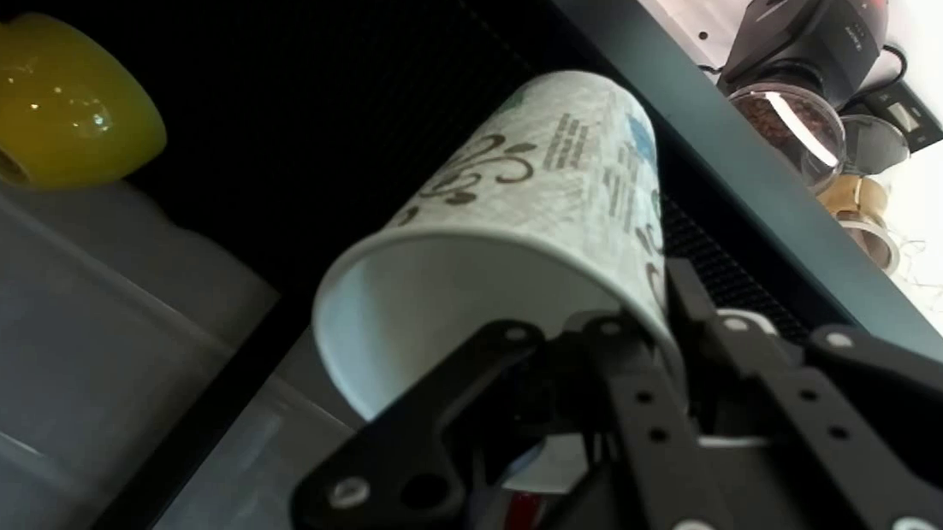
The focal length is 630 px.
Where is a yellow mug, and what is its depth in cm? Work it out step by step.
Position in the image: (71, 103)
Edges: (80, 31), (80, 186)
Apparent span = 186 - 31 = 155 px
Actual span ≈ 8.2 cm
Distance from the camera = focal length * actual span / apparent span = 630 * 8.2 / 155 = 33.3 cm
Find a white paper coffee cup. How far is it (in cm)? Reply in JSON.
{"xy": [542, 179], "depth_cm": 14.9}
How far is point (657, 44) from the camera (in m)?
0.244
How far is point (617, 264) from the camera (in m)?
0.134
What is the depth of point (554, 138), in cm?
16.9
